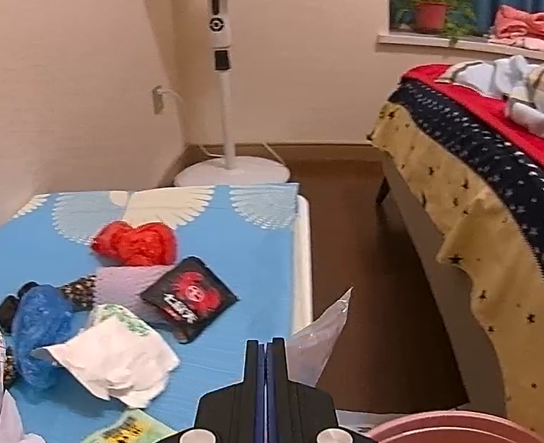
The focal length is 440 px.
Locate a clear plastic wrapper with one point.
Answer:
(322, 333)

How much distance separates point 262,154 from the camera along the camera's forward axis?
67.15 inches

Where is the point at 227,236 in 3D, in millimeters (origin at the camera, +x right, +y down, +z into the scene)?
(-57, 19, 562)

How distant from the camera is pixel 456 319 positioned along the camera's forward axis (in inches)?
24.56

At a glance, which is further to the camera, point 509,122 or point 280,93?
point 280,93

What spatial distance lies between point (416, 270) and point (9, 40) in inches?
40.52

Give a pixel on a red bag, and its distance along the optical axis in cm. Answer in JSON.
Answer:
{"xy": [134, 242], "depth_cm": 45.5}

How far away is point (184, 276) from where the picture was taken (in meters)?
0.439

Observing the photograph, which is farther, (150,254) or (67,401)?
(150,254)

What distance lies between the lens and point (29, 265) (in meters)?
0.518

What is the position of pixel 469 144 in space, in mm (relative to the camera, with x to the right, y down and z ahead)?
(291, -116, 604)

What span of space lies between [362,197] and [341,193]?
72 mm

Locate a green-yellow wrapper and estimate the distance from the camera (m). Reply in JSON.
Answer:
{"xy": [116, 440], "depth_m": 0.285}

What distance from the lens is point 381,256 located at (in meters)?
1.157

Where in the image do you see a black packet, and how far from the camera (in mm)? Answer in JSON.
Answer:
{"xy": [192, 296], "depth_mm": 426}

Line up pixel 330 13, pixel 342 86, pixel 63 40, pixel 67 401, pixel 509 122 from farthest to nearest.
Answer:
pixel 342 86 > pixel 330 13 > pixel 63 40 > pixel 509 122 > pixel 67 401

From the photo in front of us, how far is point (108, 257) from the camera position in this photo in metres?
0.523

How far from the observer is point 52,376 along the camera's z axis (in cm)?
33.3

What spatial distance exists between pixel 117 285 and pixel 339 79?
4.487 feet

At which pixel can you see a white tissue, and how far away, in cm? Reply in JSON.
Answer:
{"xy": [118, 364], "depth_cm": 32.4}

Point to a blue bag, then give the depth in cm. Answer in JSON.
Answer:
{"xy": [40, 325], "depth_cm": 34.6}

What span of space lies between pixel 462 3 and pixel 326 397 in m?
2.037

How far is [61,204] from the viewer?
67.0 cm
